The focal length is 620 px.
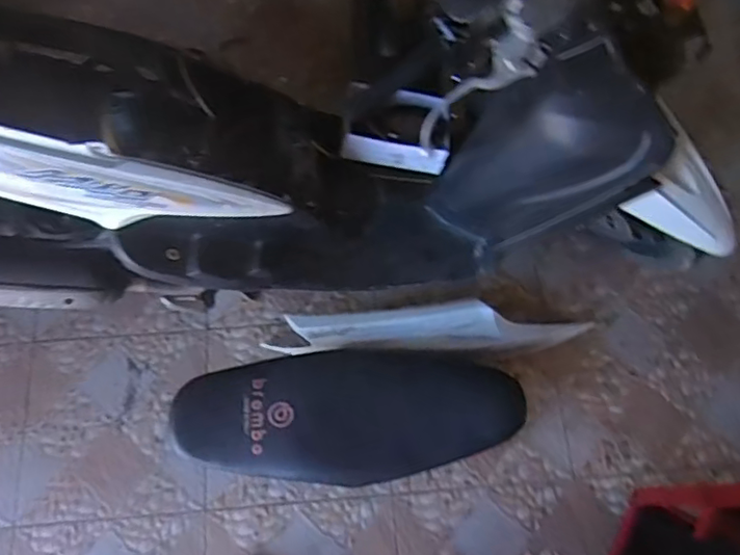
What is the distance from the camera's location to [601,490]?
140.6 cm

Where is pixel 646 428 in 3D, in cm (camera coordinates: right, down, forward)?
(64.0, 34.9, 143.9)

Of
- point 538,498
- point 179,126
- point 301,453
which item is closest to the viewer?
point 179,126

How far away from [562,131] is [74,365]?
3.920 feet

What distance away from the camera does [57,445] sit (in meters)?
1.40

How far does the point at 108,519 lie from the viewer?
1347 millimetres

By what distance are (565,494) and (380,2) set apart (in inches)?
50.29

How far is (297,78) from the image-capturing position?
5.737ft

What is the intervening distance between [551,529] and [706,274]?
0.76 meters

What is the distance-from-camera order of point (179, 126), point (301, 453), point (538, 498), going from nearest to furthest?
point (179, 126)
point (301, 453)
point (538, 498)

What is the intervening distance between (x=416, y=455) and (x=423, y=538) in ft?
0.67

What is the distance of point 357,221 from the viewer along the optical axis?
1.30m

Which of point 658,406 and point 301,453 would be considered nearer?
point 301,453

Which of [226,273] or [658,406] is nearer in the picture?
[226,273]

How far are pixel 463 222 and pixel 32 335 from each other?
3.433 ft

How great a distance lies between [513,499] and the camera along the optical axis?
1.39m

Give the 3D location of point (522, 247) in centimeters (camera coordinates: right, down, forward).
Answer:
(38.4, -7.5, 157.3)

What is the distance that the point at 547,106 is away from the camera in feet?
3.23

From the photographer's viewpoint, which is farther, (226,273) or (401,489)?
(401,489)

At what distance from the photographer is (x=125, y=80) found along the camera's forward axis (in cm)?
113.2

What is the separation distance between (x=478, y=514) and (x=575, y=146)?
0.83m

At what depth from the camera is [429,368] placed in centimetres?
128.5

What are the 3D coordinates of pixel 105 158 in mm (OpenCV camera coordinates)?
(-377, -169, 887)
